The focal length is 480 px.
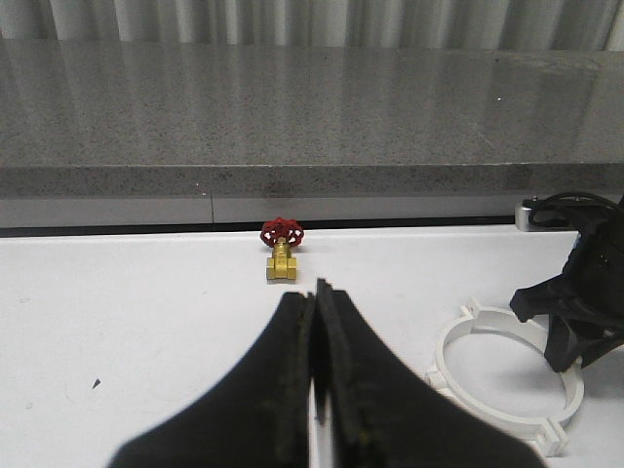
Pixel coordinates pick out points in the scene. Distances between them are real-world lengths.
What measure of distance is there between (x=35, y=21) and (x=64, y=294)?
81.1cm

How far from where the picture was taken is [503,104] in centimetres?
76.4

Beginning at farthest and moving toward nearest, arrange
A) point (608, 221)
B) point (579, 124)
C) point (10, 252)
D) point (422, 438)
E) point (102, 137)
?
point (579, 124) → point (102, 137) → point (10, 252) → point (608, 221) → point (422, 438)

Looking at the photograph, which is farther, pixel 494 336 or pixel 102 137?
pixel 102 137

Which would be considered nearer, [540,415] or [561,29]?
[540,415]

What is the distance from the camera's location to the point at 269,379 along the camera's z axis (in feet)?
0.251

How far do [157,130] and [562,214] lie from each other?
49.3 centimetres

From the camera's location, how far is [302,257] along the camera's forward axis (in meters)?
0.571

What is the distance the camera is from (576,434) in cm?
38.2

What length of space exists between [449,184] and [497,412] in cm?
29.1

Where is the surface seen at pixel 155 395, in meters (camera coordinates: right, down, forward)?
(-0.132, 0.154, 0.404)

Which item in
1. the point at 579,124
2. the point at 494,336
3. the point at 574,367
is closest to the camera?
the point at 574,367

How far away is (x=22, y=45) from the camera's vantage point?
99.9 centimetres

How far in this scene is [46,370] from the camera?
1.389 feet

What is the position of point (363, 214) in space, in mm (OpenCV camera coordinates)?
(66, 2, 622)

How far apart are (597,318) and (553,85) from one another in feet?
2.067

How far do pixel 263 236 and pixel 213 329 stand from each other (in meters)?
0.135

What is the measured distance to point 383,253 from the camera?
0.581 meters

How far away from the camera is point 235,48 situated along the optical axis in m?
1.033

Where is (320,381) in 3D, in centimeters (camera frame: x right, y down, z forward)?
(0.2, 3.9, 11.0)

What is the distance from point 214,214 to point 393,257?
230 millimetres

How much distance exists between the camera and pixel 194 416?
0.064 metres

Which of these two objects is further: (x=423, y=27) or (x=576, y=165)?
(x=423, y=27)
